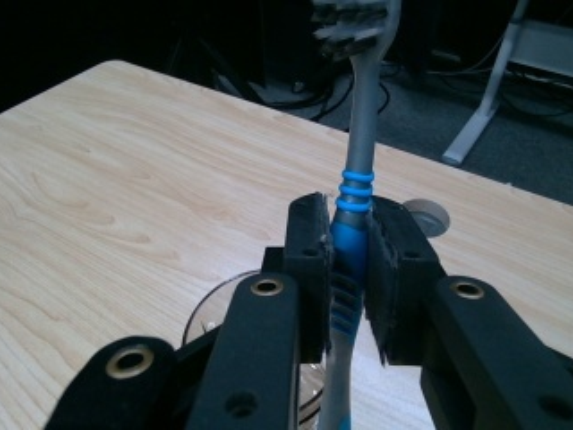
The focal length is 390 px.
[request] As seen in the photo, which lies farther from the camera: point x=18, y=253 or point x=111, y=167?
[reply] point x=111, y=167
[request] Is point x=437, y=83 more in the foreground than point x=160, y=305?
[reply] no
[request] Distance from camera: which is greater, point x=97, y=217 or point x=561, y=287?
[reply] point x=97, y=217
[request] How far do you reckon point x=160, y=305 is from point x=92, y=264? Answer in centimeters. Digits only.
[reply] 8.4
